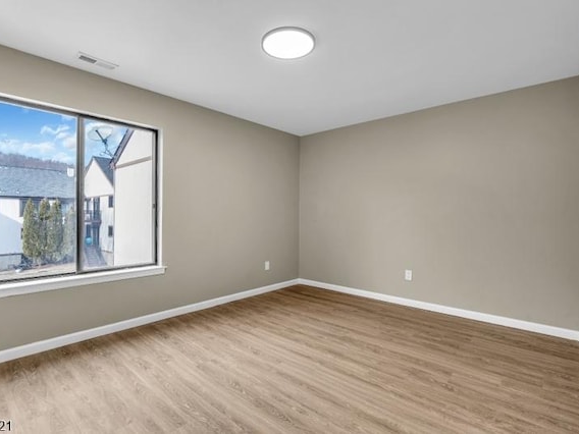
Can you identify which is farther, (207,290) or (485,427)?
(207,290)

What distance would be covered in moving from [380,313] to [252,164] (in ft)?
8.73

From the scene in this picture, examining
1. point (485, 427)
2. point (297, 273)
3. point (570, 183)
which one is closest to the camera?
point (485, 427)

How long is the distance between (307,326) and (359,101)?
105 inches

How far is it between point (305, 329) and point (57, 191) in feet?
9.07

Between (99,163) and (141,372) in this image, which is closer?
(141,372)

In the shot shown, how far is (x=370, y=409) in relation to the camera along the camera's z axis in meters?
1.94

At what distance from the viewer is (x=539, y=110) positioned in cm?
318

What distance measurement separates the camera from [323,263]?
4.98 metres

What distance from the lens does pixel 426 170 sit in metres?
3.93

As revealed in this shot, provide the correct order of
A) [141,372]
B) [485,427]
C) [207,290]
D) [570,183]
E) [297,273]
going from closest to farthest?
[485,427] < [141,372] < [570,183] < [207,290] < [297,273]

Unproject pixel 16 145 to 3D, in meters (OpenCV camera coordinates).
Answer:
(-2.39, -0.63, 2.67)

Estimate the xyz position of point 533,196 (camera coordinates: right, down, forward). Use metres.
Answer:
(2.50, -0.21, 3.21)

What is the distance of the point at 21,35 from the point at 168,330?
110 inches

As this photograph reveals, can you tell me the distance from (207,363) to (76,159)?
7.48 ft

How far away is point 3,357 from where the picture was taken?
8.01 ft

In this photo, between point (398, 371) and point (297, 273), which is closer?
point (398, 371)

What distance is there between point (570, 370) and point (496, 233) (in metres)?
1.41

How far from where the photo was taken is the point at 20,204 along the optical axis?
105 inches

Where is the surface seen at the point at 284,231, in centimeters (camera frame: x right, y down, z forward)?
(-8, 24, 508)

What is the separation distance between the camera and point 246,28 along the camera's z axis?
2233 millimetres

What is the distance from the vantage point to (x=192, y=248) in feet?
12.4

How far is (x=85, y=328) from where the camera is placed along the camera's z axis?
290cm
